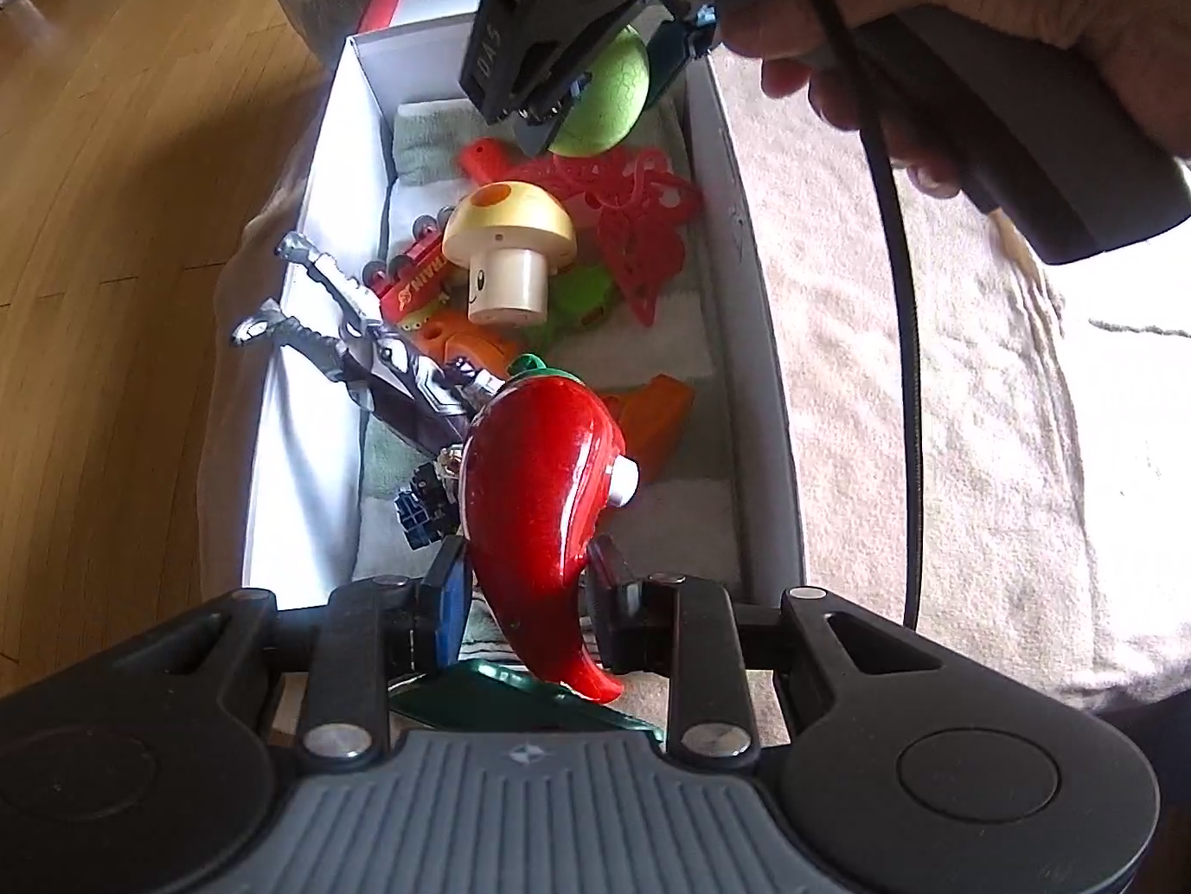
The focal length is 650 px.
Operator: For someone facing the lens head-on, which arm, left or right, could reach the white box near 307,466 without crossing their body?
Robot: right
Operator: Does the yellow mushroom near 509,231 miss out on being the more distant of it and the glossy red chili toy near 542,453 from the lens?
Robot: no
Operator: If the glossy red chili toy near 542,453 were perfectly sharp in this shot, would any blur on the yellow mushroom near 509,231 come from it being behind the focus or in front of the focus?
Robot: behind the focus
